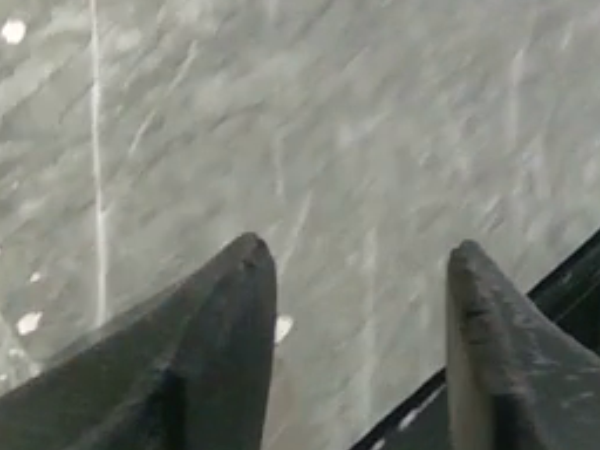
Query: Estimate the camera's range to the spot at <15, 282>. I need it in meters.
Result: About 0.340m
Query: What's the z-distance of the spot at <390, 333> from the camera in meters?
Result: About 0.453m
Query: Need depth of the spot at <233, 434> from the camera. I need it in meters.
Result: About 0.109m
